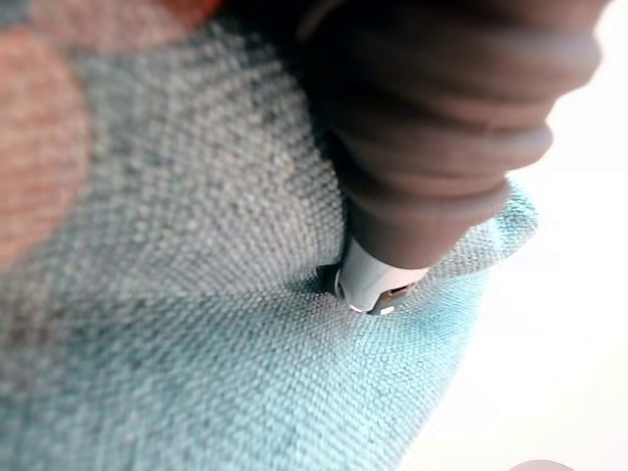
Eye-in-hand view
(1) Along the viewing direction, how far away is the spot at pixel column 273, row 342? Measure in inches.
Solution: 3.3 in from the camera.
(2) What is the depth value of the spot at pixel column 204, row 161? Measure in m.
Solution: About 0.062 m from the camera.
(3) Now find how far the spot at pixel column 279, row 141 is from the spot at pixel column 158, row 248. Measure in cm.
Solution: The distance is about 3.7 cm.
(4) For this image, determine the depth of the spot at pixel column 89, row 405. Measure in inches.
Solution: Maybe 2.4 in.
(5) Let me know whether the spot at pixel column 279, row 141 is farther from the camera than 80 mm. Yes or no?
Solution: No.
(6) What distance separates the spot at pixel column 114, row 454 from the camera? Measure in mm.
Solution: Approximately 60 mm.
